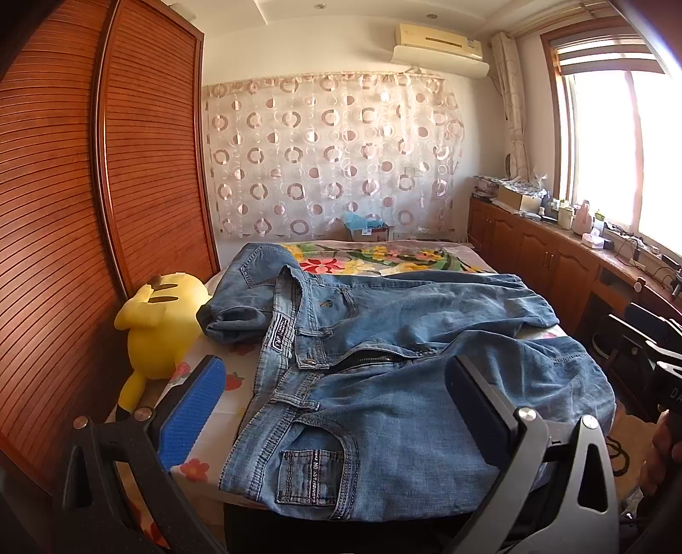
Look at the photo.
**What's the distance from my viewpoint to the spot at pixel (x=400, y=411)?**
Around 25.1 cm

**Are the camera and the spot at pixel (x=227, y=95) separated by more than 90 cm? Return a boolean.**
True

**Camera-to-spot at pixel (x=426, y=454) range?**
Around 20.5 cm

